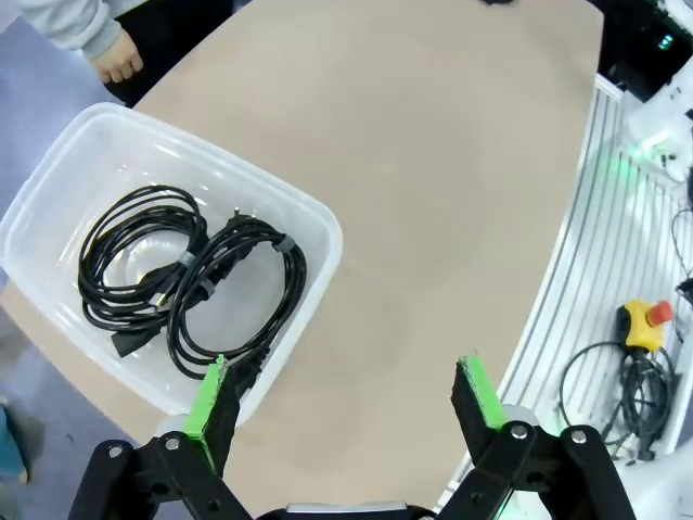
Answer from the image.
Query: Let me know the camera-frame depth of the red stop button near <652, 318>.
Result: The distance from the camera to the red stop button near <652, 318> is 20.6 inches.
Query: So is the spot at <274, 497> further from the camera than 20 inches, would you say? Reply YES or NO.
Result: NO.
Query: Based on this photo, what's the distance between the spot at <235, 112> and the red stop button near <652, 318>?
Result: The distance of the spot at <235, 112> from the red stop button near <652, 318> is about 28.8 inches.
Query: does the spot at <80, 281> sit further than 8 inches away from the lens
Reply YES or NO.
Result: YES.
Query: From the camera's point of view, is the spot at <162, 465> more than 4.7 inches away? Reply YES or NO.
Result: NO.
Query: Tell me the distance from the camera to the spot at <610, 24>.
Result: The camera is separated from the spot at <610, 24> by 49.9 inches.
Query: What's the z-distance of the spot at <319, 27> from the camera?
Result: The spot at <319, 27> appears at a camera distance of 21.7 inches.
